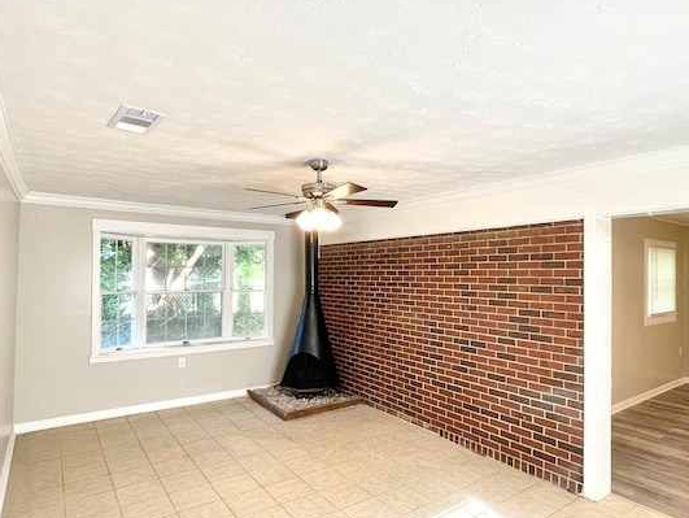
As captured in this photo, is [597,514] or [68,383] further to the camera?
[68,383]

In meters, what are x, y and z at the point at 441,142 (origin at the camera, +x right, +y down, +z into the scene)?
(0.57, -0.68, 2.52)

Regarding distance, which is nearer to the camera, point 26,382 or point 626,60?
point 626,60

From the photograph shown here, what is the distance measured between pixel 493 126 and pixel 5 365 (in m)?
3.97

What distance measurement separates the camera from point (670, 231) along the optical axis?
577 centimetres

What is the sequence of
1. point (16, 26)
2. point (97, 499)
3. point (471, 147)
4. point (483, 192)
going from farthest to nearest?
point (483, 192)
point (97, 499)
point (471, 147)
point (16, 26)

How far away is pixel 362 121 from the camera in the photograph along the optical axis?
221cm

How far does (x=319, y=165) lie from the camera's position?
2925 mm

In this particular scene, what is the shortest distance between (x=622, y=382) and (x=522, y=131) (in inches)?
160

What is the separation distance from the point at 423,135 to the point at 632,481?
311cm

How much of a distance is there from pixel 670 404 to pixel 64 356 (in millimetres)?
6941

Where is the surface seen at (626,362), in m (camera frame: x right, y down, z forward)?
(3.39, 1.25, 4.98)

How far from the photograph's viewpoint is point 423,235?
447 cm

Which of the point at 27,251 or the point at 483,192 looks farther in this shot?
the point at 27,251

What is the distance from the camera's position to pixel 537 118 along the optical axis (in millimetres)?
2127

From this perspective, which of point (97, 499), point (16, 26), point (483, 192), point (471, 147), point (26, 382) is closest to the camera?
point (16, 26)

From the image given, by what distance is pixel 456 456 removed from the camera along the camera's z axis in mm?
3686

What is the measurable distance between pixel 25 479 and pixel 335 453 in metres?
2.40

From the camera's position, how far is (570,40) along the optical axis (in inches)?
56.0

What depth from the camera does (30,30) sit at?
4.83 feet

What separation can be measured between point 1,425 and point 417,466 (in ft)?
10.4

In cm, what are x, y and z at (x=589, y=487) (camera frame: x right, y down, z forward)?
(176, 164, 295)

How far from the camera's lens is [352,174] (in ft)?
10.9
